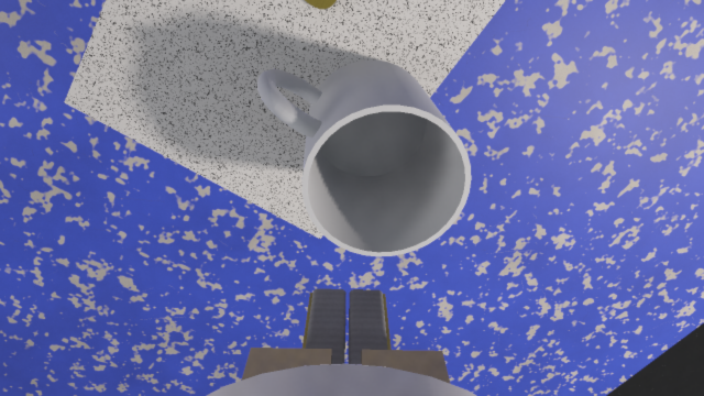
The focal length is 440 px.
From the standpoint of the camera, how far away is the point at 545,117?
0.316m

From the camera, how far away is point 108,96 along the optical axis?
29.2 cm

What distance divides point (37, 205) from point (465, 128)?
318 millimetres

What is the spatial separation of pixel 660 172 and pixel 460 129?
0.166m

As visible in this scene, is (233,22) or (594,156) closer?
(233,22)

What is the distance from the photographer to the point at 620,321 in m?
0.420

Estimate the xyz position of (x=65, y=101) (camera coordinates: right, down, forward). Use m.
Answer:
(-0.188, -0.063, 0.292)

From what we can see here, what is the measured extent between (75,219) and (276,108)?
0.217 metres

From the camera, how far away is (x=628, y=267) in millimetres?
389

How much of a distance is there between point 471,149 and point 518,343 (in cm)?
21.6

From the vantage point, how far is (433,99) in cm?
30.6

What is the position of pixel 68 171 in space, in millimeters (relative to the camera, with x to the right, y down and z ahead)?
(-201, -19, 316)

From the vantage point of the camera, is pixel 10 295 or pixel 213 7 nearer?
pixel 213 7

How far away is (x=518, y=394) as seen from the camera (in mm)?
463

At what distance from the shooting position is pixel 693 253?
0.385m

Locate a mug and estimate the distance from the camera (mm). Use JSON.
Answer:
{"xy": [374, 157], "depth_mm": 320}

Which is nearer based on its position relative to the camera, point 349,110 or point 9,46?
point 349,110

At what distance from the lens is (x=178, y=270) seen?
1.190 feet
